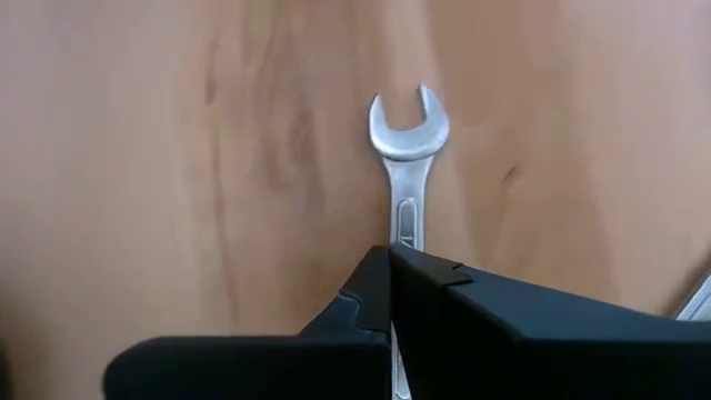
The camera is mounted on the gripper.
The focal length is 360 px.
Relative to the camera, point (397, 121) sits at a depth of 12.1 centimeters.
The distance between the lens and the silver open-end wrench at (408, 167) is 11.9 centimeters.
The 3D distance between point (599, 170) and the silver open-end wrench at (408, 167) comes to 6.5 centimeters.
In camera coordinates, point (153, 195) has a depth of 11.8 centimeters.
